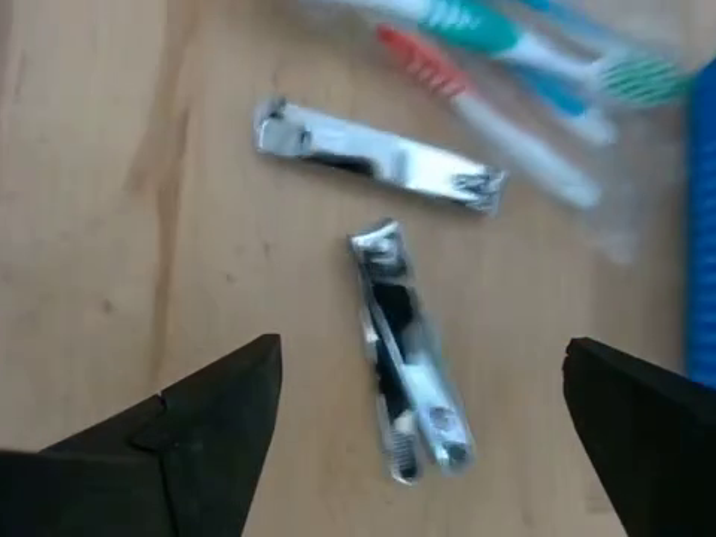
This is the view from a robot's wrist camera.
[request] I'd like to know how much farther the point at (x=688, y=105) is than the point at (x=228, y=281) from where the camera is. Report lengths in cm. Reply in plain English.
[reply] Around 4.8 cm, I think.
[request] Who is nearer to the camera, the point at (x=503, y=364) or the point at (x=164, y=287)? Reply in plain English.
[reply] The point at (x=164, y=287) is in front.
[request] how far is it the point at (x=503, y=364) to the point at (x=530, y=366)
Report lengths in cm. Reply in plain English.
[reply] It's about 1.0 cm.
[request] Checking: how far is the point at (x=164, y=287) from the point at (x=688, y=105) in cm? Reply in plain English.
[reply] Best guess: 20.5 cm.
